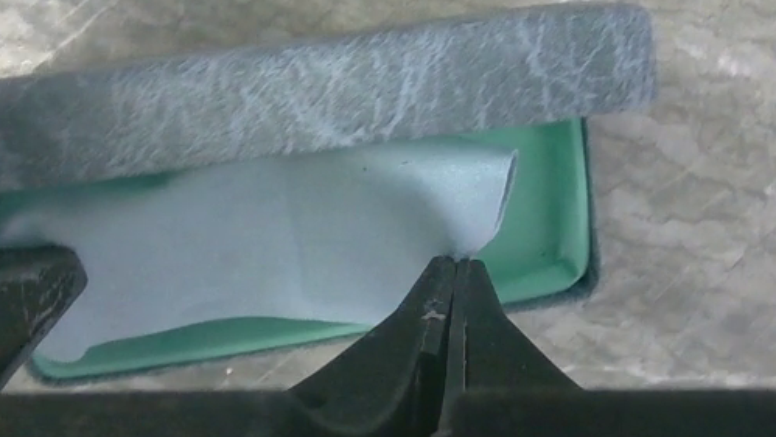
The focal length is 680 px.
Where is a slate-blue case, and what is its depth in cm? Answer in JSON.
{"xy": [244, 104], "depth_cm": 10.4}
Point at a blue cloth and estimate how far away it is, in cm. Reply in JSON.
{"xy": [277, 238], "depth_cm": 15.9}
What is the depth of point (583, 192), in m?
0.186
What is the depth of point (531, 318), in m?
0.212
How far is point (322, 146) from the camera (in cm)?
10.6
